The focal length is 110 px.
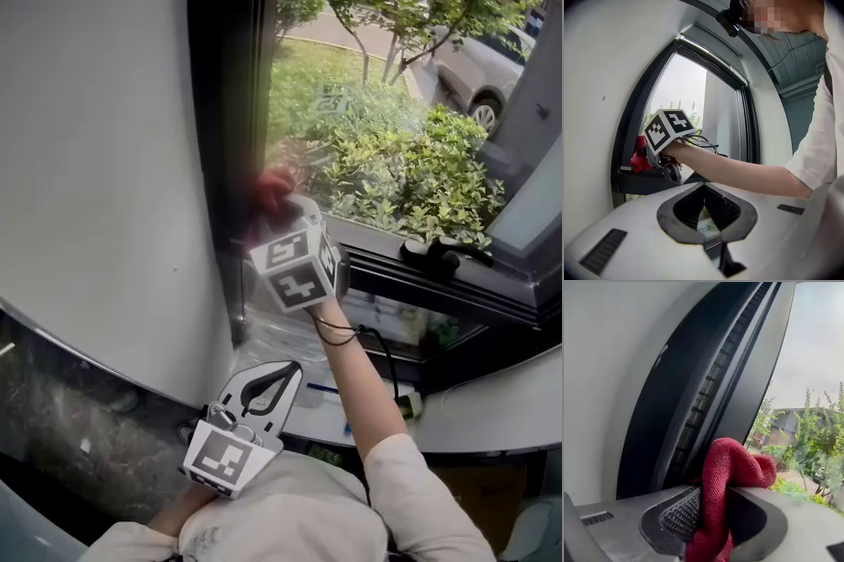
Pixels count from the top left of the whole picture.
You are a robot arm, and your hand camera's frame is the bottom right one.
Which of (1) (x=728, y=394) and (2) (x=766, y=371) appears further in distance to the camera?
(2) (x=766, y=371)

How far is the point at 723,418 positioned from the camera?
10.0 centimetres

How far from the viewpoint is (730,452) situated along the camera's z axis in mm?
95

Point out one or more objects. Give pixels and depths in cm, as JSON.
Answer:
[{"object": "red cloth", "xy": [715, 499], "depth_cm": 7.5}]

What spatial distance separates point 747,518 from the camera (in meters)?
0.055

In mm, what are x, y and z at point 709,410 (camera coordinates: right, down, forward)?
(4, -9, 88)

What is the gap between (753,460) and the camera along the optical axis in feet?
0.298

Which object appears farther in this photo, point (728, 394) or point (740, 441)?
point (740, 441)

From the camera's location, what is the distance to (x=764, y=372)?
0.117 meters

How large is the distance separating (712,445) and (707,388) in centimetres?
5.1

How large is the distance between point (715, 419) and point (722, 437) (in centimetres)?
2.2

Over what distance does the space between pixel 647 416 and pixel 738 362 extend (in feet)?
0.330

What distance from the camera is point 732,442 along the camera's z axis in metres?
0.099

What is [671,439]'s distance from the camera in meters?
0.086

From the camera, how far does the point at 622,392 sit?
0.090 metres

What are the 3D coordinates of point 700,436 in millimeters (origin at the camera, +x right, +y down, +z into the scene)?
(-3, 12, 91)
